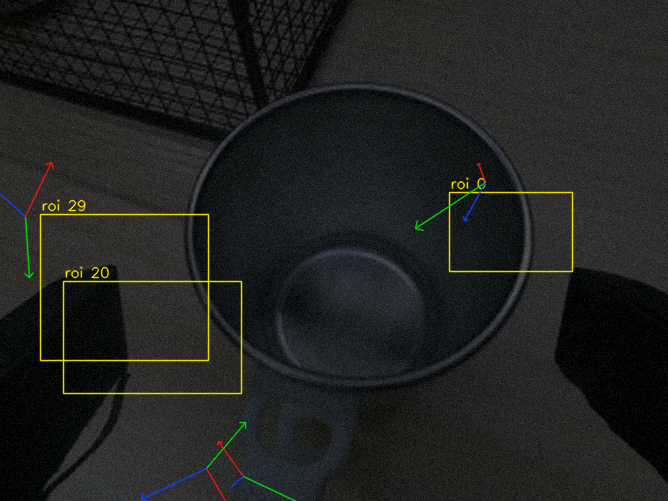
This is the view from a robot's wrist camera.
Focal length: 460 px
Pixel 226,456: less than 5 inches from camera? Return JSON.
{"estimate": false}

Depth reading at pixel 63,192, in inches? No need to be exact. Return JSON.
{"estimate_in": 9}

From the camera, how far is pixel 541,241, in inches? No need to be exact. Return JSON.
{"estimate_in": 9}

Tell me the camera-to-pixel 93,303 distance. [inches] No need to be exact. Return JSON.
{"estimate_in": 3}

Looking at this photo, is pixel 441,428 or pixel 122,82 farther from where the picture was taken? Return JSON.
{"estimate": "pixel 122,82"}

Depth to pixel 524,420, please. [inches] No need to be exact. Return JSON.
{"estimate_in": 7}

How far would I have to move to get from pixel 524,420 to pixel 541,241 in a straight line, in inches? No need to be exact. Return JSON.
{"estimate_in": 3}

